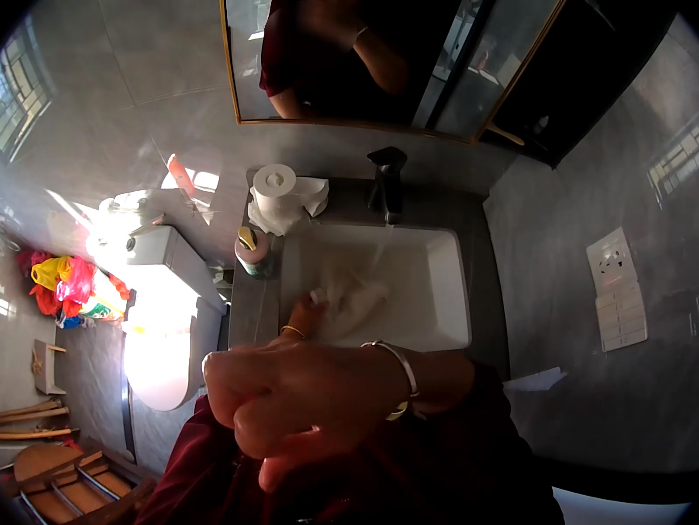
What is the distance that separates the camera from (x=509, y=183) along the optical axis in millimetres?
531

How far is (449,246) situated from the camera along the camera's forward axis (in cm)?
69.2

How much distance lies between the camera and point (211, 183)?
3.659 feet

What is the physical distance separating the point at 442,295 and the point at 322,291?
297 mm

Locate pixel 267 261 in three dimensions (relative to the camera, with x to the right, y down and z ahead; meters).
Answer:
(-0.147, -0.002, 0.469)

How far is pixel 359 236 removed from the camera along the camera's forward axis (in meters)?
0.703

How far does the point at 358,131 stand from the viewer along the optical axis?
0.474 m

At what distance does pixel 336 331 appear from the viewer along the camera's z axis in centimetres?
55.9

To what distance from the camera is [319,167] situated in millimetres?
538

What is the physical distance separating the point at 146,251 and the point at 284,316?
0.559 metres

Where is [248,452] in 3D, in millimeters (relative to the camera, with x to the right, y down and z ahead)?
(-46, 85, 93)

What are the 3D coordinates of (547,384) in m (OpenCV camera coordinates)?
(0.373, 0.230, 0.369)

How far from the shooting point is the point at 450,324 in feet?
1.930

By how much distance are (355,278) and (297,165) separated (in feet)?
0.995

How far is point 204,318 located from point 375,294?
789mm

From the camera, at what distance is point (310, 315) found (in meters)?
0.536

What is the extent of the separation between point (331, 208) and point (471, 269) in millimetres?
354

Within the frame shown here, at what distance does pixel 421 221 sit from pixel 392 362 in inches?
20.16
